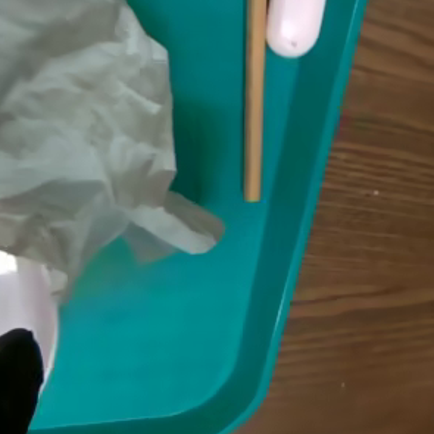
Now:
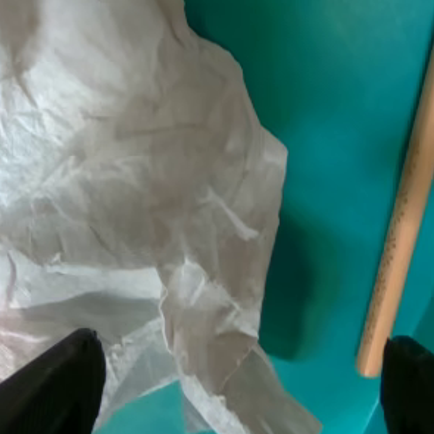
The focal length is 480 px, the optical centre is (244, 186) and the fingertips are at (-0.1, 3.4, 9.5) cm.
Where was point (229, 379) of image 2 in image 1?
[166, 200]
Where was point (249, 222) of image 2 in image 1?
[153, 100]
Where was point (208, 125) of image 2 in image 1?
[112, 40]
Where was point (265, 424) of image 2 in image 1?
[191, 219]
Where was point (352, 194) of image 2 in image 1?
[216, 76]
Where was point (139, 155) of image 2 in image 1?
[68, 68]
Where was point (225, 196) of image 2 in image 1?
[133, 87]
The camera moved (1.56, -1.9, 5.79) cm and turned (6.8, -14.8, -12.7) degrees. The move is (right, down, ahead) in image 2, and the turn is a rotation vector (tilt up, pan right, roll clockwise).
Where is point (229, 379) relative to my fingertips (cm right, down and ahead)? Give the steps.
Same point in image 1: (166, 200)
Lens distortion: small
Corrected for the turn = (166, 200) rotated by (-6.8, 14.8, 12.7) degrees = (282, 253)
Shift in y = 253 − 379 = -126 px
Pixels from centre = 253 − 186 = 67 px
Depth = (focal length × move down − pixels from centre × move ahead) / shift = (480 × (-1.9) − 67 × 5.79) / (-126) = (-912 − 387.93) / (-126) = -1299.93 / (-126) = 10.3 cm
Right of the camera = (x − centre x) × depth / focal length = (229 − 244) × 10.3 / 480 = -0.3 cm
Down from the camera = (y − centre y) × depth / focal length = (379 − 186) × 10.3 / 480 = 4.1 cm
Offset = (right, down, depth) − fingertips = (-0.3, 4.1, 10.3) − (-0.1, 3.4, 9.5) = (-0.2, 0.7, 0.8) cm
Between the fingers? maybe
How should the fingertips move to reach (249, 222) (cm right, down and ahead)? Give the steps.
Same point in image 1: (153, 100)
Lens distortion: small
Corrected for the turn = (153, 100) rotated by (-6.8, 14.8, 12.7) degrees = (292, 154)
Shift in y = 154 − 222 = -68 px
Pixels from centre = 154 − 186 = -32 px
Depth = (focal length × move down − pixels from centre × move ahead) / shift = (480 × (-1.9) − (-32) × 5.79) / (-68) = (-912 − (-185.28)) / (-68) = -726.72 / (-68) = 10.7 cm
Right of the camera = (x − centre x) × depth / focal length = (249 − 244) × 10.7 / 480 = 0.1 cm
Down from the camera = (y − centre y) × depth / focal length = (222 − 186) × 10.7 / 480 = 0.8 cm
Offset = (right, down, depth) − fingertips = (0.1, 0.8, 10.7) − (-0.1, 3.4, 9.5) = (0.2, -2.6, 1.2) cm
Between the fingers? no
